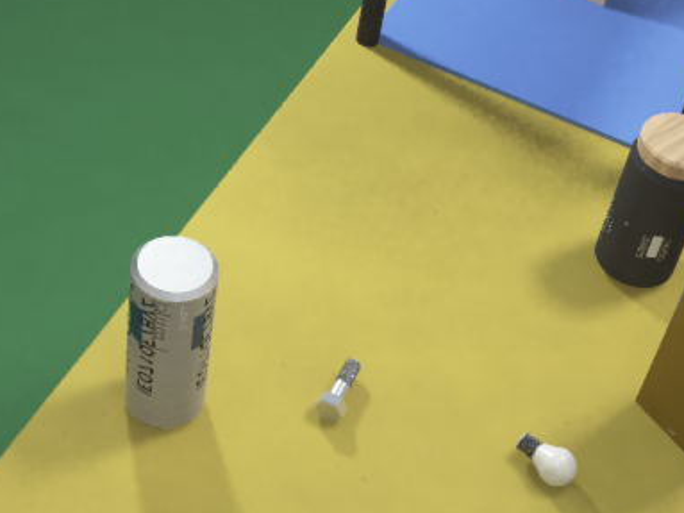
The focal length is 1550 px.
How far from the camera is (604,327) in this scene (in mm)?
1127

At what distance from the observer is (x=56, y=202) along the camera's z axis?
2415mm

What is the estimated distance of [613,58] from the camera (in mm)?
1335

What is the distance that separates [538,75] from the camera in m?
1.305

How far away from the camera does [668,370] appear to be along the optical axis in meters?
1.039

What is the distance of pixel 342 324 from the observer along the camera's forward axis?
3.596 feet

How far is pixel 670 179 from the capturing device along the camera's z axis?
1076mm

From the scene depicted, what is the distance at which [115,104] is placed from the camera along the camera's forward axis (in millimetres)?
2584
